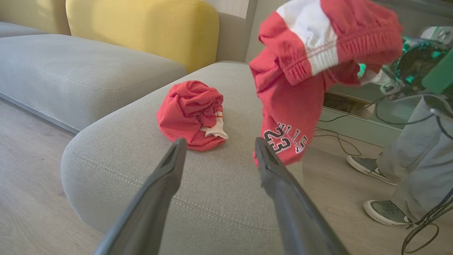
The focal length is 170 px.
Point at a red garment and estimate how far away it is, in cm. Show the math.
Pixel: (191, 106)
Edge pixels: (188, 81), (192, 149)
Span in the image = √((192 - 188)² + (149 - 81)²) = 68 px
Real span ≈ 13.8 cm
Distance from the camera = focal length · real span / span in the image = 170 · 13.8 / 68 = 34.5 cm
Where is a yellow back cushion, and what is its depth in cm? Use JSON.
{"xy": [167, 28], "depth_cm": 101.1}
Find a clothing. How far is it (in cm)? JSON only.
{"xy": [419, 149], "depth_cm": 67.1}
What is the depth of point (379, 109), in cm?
118.9
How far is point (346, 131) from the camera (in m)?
1.288
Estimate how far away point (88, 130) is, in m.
0.407
